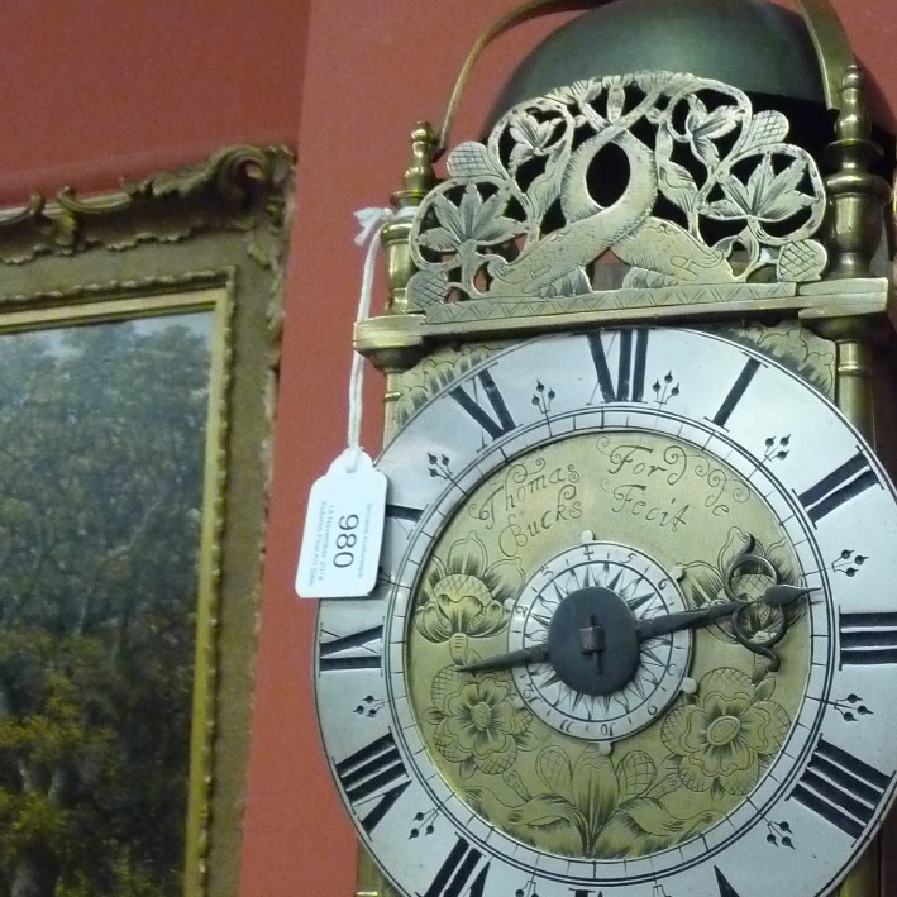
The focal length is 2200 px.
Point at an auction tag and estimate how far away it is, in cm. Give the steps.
Pixel: (343, 528)
Endpoints: (329, 596), (359, 449)
Size in the image = sqrt((359 - 329)^2 + (596 - 449)^2) = 150 px
True size ≈ 4.0 cm
Distance from the camera = focal length * true size / size in the image = 2200 * 4.0 / 150 = 58.7 cm
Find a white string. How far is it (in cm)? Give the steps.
Pixel: (363, 310)
Endpoints: (349, 470), (373, 206)
Size in the image = sqrt((373 - 349)^2 + (470 - 206)^2) = 265 px
True size ≈ 7.6 cm
Distance from the camera = focal length * true size / size in the image = 2200 * 7.6 / 265 = 63.1 cm
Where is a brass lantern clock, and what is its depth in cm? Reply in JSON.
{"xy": [658, 533], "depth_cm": 55.8}
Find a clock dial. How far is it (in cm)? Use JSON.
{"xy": [625, 653], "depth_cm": 55.0}
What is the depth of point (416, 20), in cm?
83.9
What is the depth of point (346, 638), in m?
0.58
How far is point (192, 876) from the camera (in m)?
0.86
